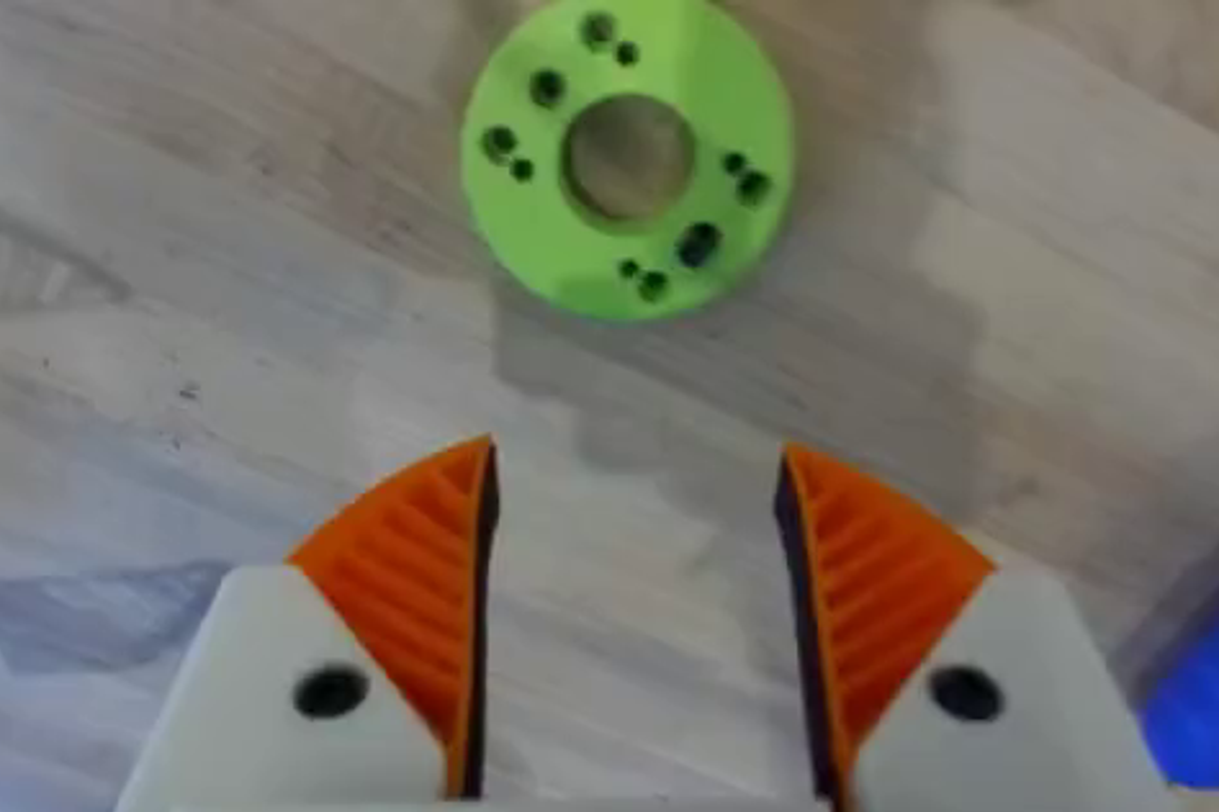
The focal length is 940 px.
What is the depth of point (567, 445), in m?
0.314
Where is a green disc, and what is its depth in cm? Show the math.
Location: (597, 50)
Edges: (464, 160), (793, 160)
Span in pixels = 793 - 464 = 329 px
True span ≈ 8.8 cm
Distance = focal length · true span / span in pixels = 940 · 8.8 / 329 = 25.1 cm
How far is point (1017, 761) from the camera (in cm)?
10.6
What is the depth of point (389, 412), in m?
0.310
